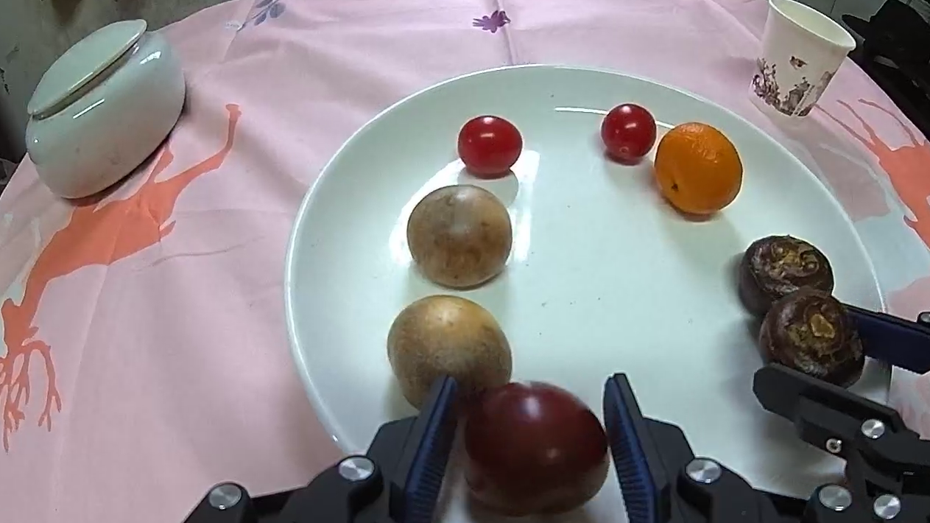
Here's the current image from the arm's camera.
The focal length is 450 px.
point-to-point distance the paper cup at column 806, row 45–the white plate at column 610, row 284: 227 mm
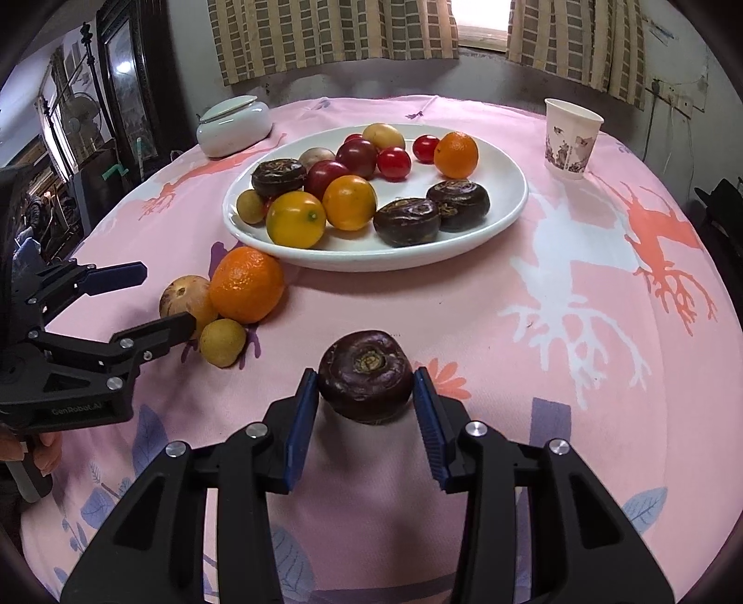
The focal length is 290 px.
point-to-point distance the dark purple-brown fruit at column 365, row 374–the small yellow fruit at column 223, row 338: 82 mm
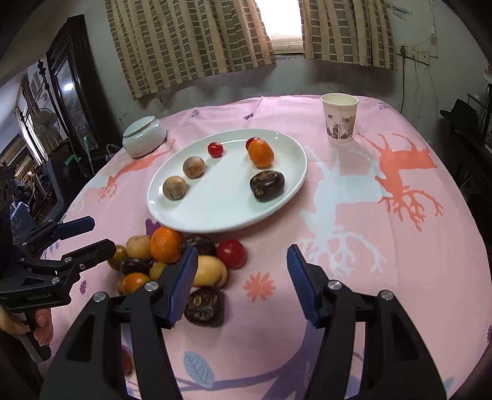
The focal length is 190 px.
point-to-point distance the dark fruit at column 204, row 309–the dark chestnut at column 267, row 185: 161 mm
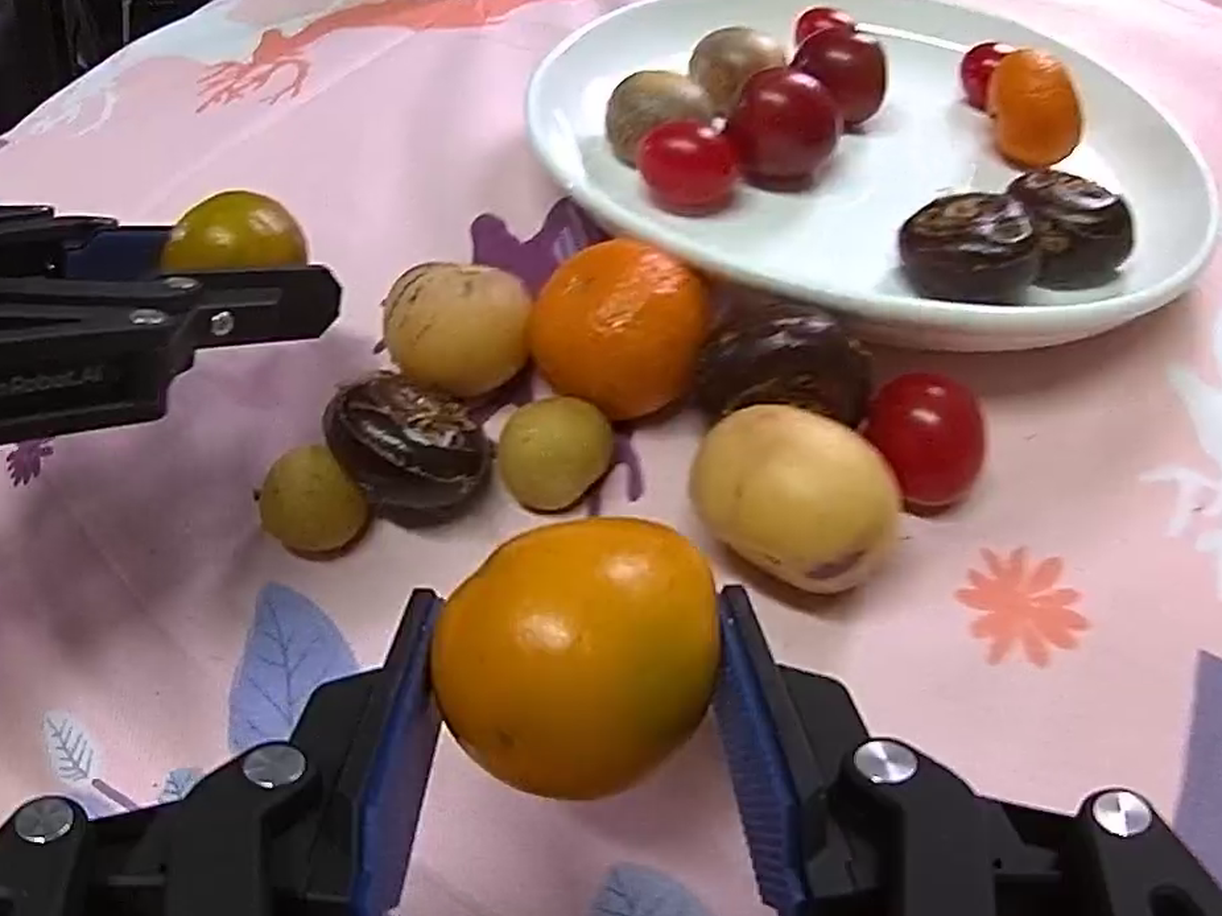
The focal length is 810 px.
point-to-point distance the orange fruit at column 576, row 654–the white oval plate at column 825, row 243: 191 mm
